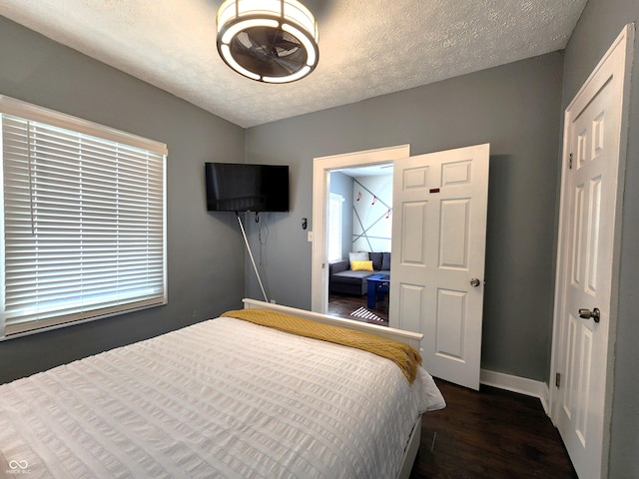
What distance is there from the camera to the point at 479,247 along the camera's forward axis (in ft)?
6.84

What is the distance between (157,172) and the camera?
8.39ft

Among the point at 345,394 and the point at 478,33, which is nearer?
the point at 345,394

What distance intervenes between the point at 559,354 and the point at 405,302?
3.49 ft

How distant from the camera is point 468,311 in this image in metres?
2.13

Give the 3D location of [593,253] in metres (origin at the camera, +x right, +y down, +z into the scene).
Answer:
(1.37, 0.07, 1.34)

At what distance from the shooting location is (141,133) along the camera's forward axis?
241 centimetres

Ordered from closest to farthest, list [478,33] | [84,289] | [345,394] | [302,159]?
[345,394] → [478,33] → [84,289] → [302,159]

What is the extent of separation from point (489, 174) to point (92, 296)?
11.0 feet

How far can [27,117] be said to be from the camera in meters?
1.76

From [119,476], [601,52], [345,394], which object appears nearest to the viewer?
[119,476]

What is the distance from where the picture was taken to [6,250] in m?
1.72

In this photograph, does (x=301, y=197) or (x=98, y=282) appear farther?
(x=301, y=197)

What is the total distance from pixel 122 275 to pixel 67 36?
70.4 inches

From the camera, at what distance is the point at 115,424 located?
2.90ft

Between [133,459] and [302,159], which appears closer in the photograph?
[133,459]

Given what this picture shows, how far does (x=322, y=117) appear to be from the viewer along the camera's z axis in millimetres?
2957

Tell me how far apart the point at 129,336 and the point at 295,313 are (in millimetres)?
1616

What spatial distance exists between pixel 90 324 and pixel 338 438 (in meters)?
2.30

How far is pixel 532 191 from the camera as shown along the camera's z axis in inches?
80.8

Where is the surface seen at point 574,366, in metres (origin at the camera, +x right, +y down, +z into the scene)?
(1.43, 0.71, 1.50)

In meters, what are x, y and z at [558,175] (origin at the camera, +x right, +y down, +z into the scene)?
(1.74, -0.47, 1.95)

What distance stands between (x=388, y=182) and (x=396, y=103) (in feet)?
12.4
